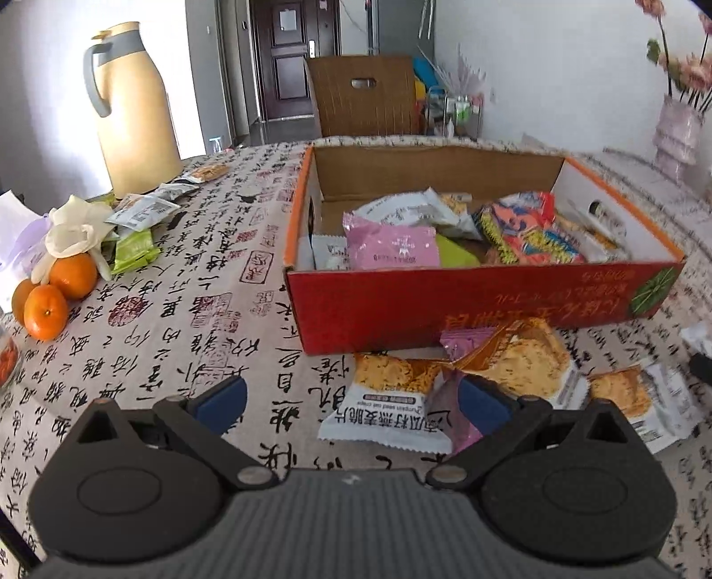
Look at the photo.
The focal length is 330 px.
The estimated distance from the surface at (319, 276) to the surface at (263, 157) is 0.46 metres.
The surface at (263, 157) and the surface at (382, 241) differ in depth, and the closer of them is the surface at (382, 241).
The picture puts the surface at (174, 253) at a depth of 0.32 metres.
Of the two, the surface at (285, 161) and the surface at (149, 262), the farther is the surface at (285, 161).
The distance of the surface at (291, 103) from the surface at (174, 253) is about 4.58 metres.
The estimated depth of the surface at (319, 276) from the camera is 0.17 metres.
